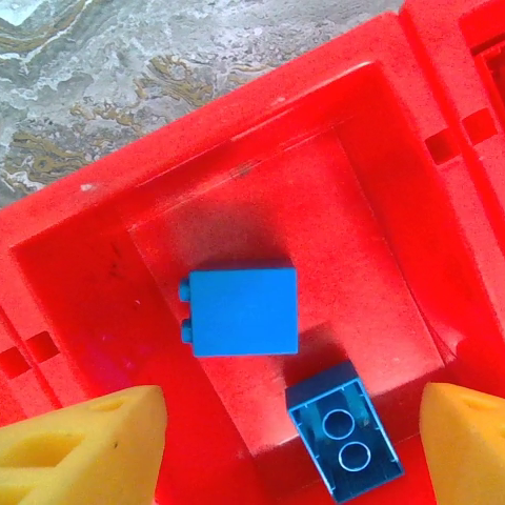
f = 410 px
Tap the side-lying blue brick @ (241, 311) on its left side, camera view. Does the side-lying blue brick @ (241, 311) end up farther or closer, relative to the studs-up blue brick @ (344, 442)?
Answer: closer
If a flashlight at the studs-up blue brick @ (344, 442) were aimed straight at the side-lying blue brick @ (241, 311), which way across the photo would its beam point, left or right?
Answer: left
